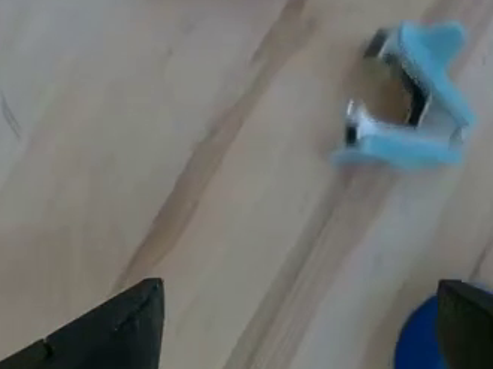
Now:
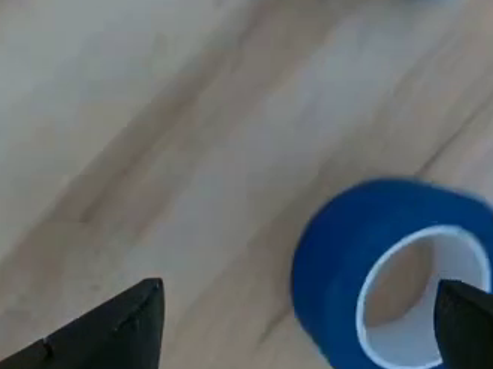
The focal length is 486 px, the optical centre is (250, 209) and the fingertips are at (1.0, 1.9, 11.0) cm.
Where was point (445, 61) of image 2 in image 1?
[466, 199]
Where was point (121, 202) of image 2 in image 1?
[266, 356]
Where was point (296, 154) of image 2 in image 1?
[377, 288]
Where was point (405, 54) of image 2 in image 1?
[436, 204]
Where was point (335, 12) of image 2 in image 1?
[379, 194]
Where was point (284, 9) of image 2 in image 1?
[345, 201]
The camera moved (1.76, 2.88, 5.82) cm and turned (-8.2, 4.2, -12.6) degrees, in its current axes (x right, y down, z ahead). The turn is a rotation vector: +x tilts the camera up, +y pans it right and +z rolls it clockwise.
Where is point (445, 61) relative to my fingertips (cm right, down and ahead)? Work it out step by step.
In image 1: (466, 199)
Lens distortion: small
Without the rotation = (466, 199) rotated by (8.2, -4.2, 12.6) degrees = (431, 173)
Parallax in y = 173 − 61 = 112 px
Pixels from centre = 173 − 209 = -36 px
Depth = (focal length × move down − pixels from centre × move ahead) / parallax = (486 × 2.88 − (-36) × 5.82) / 112 = (1399.68 − (-209.52)) / 112 = 1609.2 / 112 = 14.4 cm
Right of the camera = (x − centre x) × depth / focal length = (445 − 250) × 14.4 / 486 = 5.8 cm
Down from the camera = (y − centre y) × depth / focal length = (61 − 209) × 14.4 / 486 = -4.4 cm
From the fingertips = (right, down, depth) − fingertips = (5.8, -4.4, 14.4) − (1.0, 1.9, 11.0) = (4.8, -6.3, 3.4) cm
If I closed now, would that point be between the fingertips? no
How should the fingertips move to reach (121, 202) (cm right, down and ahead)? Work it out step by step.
In image 1: (266, 356)
Lens distortion: small
Without the rotation = (266, 356) rotated by (8.2, -4.2, 12.6) degrees = (207, 280)
Parallax in x = 207 − 121 = 86 px
Pixels from centre = 207 − 250 = -43 px
Depth = (focal length × move right − pixels from centre × move ahead) / parallax = (486 × 1.76 − (-43) × 5.82) / 86 = (855.36 − (-250.26)) / 86 = 1105.62 / 86 = 12.9 cm
Right of the camera = (x − centre x) × depth / focal length = (121 − 250) × 12.9 / 486 = -3.4 cm
Down from the camera = (y − centre y) × depth / focal length = (202 − 209) × 12.9 / 486 = -0.2 cm
From the fingertips = (right, down, depth) − fingertips = (-3.4, -0.2, 12.9) − (1.0, 1.9, 11.0) = (-4.4, -2.1, 1.9) cm
If I closed now, would that point be between the fingertips? no
